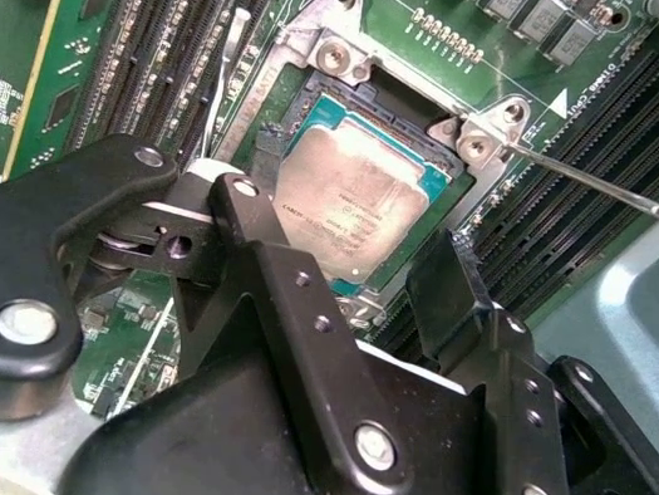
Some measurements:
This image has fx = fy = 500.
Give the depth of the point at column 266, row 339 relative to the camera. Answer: 77 mm
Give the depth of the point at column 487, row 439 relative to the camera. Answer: 82 mm
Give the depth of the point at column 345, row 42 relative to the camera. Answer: 124 mm
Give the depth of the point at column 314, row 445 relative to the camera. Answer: 62 mm
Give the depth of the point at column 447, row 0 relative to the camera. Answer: 123 mm
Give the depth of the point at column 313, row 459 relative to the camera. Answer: 62 mm
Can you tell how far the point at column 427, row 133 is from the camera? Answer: 140 mm
